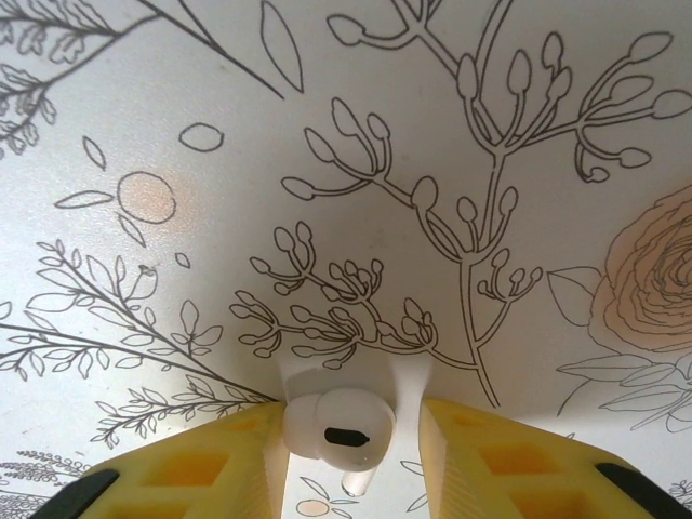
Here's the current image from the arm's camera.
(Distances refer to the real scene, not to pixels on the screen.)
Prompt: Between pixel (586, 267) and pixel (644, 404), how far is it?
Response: approx. 44 mm

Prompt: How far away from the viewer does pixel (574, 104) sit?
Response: approx. 60 mm

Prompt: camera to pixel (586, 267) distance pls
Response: approx. 75 mm

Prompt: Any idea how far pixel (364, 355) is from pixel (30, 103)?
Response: approx. 68 mm

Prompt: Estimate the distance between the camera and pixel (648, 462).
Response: approx. 104 mm

